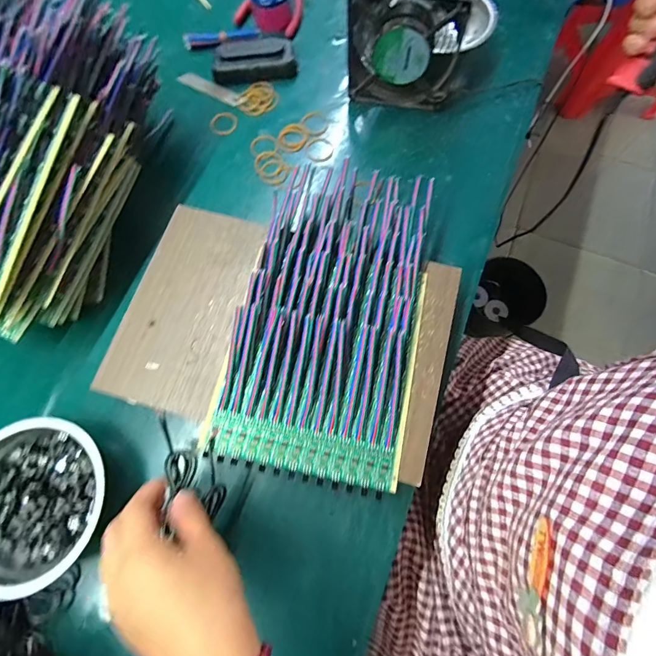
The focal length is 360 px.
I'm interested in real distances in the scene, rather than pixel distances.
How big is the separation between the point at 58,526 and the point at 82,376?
13.1 centimetres

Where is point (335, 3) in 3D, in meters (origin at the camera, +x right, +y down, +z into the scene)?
(0.011, -0.453, 0.500)

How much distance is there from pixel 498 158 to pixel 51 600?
24.39 inches

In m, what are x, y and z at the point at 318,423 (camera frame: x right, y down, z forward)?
(-0.008, 0.081, 0.308)

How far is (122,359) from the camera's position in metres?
0.332

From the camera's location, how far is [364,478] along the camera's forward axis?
0.293 metres

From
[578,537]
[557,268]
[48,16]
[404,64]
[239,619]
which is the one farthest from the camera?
[557,268]

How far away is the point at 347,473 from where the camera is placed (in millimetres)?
294

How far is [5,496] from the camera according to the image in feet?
1.042

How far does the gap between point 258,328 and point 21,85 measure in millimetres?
274

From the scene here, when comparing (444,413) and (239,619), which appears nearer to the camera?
(239,619)

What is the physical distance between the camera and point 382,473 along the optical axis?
29.3cm

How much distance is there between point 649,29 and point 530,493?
0.391m

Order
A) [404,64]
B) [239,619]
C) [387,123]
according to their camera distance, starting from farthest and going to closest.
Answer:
[387,123] → [404,64] → [239,619]

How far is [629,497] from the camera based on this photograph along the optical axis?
186mm

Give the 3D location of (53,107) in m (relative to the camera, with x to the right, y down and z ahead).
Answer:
(-0.229, -0.184, 0.301)

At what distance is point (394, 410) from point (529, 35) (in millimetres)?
529

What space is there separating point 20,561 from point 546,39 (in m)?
0.797

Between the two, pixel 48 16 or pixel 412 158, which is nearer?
pixel 48 16

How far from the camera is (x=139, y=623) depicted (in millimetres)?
209

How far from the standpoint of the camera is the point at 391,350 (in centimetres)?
31.7

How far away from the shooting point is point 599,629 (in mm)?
160
